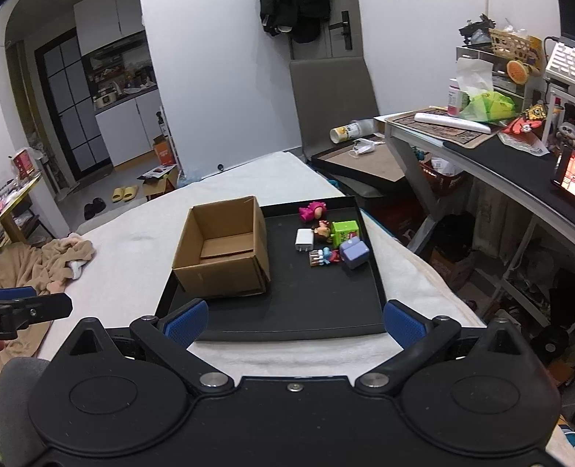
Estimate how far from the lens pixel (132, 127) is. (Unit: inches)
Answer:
Maybe 93.5 inches.
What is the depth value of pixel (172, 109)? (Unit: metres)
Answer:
Somewhere near 1.512 metres.
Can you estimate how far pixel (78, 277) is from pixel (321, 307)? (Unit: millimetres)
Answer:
702 millimetres
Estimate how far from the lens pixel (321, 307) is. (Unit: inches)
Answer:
Roughly 18.2 inches from the viewpoint.
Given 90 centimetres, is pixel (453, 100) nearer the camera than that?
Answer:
yes
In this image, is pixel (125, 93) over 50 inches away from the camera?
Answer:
yes
